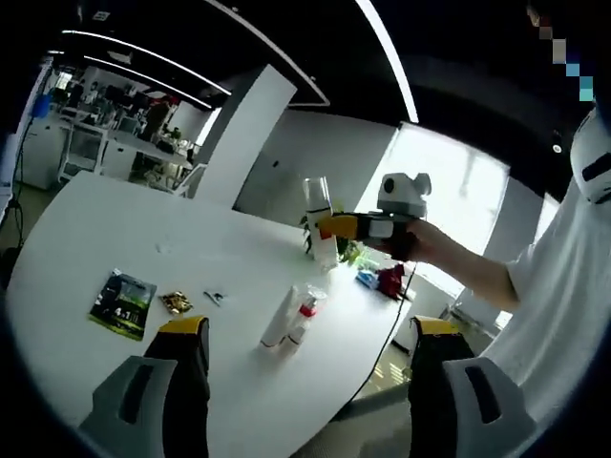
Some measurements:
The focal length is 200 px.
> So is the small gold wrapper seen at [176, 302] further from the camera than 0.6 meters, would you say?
Nope.
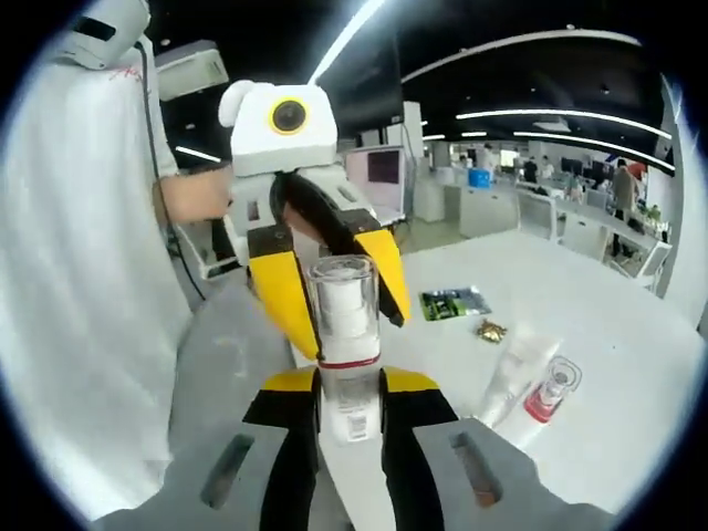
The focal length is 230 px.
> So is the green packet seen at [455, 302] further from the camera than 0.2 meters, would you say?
Yep.
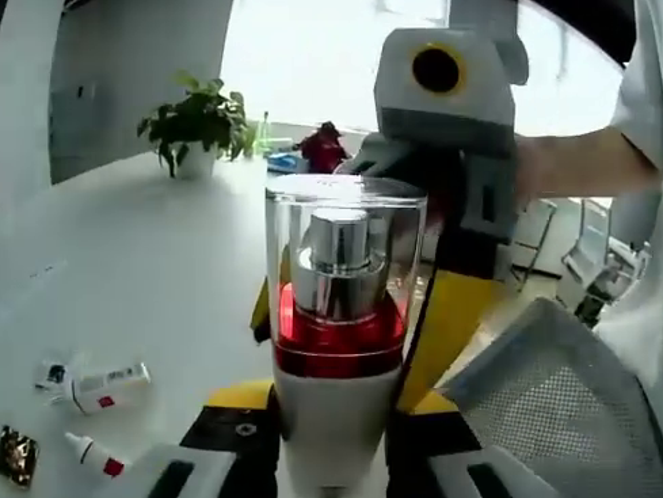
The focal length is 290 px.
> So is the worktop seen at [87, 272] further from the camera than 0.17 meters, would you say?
Yep.
